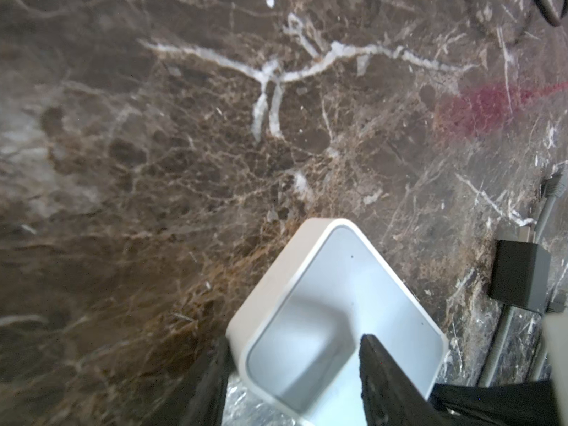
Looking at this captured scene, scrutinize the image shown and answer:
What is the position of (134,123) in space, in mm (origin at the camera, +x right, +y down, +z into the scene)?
(-51, -29, 85)

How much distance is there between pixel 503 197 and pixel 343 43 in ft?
0.643

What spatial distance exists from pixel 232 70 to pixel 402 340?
0.136 meters

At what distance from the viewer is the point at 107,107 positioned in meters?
0.081

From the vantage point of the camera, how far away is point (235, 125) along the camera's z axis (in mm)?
100

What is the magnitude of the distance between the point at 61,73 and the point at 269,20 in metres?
0.079

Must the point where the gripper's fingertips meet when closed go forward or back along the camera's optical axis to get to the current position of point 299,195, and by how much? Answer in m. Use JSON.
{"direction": "forward", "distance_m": 0.019}

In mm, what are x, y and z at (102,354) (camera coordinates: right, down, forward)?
(-60, 44, 82)

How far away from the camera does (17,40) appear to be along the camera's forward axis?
0.236 ft

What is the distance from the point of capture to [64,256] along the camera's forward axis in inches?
3.05

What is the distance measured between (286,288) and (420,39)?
0.552 feet

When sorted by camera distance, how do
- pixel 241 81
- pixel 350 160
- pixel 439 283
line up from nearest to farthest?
pixel 241 81 → pixel 350 160 → pixel 439 283

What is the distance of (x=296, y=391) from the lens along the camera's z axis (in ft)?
0.293

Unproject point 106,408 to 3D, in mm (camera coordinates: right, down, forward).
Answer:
(-60, 62, 83)

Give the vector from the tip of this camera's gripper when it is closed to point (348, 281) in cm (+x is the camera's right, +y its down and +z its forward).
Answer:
(2.3, -2.5, 0.3)

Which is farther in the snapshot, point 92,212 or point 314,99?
point 314,99

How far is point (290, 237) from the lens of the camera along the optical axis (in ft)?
0.367

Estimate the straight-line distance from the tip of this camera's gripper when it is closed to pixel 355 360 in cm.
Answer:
2.9

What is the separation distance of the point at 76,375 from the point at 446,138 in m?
0.224

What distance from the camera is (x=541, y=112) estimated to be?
23.7 centimetres

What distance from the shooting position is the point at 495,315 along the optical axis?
203 mm

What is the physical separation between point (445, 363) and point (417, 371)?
8.1cm

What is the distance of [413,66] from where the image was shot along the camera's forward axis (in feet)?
0.485

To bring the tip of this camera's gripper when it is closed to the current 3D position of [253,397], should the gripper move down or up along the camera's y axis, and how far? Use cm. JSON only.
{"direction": "down", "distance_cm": 2.5}

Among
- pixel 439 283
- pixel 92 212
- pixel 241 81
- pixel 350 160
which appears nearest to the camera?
pixel 92 212

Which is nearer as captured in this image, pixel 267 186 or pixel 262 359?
pixel 262 359

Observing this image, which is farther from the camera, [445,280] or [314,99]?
[445,280]
